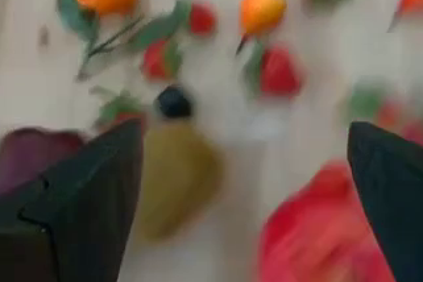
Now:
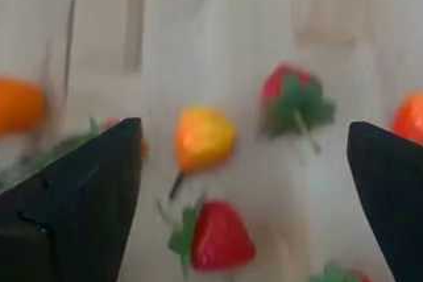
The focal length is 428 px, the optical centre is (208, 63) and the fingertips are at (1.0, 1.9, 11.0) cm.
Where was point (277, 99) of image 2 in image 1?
out of view
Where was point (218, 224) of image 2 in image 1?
[275, 65]
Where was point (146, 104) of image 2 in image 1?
out of view
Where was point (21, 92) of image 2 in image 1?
out of view
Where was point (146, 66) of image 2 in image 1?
out of view
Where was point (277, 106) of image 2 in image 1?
out of view
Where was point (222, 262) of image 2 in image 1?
[279, 91]
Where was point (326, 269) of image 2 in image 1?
[357, 91]
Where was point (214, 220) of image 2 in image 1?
[271, 63]
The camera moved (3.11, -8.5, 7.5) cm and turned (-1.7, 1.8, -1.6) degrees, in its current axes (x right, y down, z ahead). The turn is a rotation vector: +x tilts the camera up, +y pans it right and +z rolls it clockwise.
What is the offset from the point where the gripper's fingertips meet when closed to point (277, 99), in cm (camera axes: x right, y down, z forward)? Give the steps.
In image 1: out of view, so can't triangulate
Depth by eye ~ 20.3 cm
Right of the camera = (x - centre x) * depth / focal length = (277 - 208) * 20.3 / 428 = 3.3 cm
Down from the camera = (y - centre y) * depth / focal length = (99 - 63) * 20.3 / 428 = 1.7 cm
From the fingertips = (right, down, depth) - fingertips = (3.3, 1.7, 20.3) - (1.0, 1.9, 11.0) = (2.3, -0.2, 9.3) cm
Would the fingertips close on that exact spot? no
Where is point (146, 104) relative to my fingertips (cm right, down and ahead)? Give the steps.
In image 1: out of view, so can't triangulate
Depth by eye ~ 23.8 cm
Right of the camera = (x - centre x) * depth / focal length = (146 - 208) * 23.8 / 428 = -3.4 cm
Down from the camera = (y - centre y) * depth / focal length = (104 - 63) * 23.8 / 428 = 2.3 cm
From the fingertips = (right, down, depth) - fingertips = (-3.4, 2.3, 23.8) - (1.0, 1.9, 11.0) = (-4.4, 0.4, 12.8) cm
Would the fingertips close on that exact spot? no
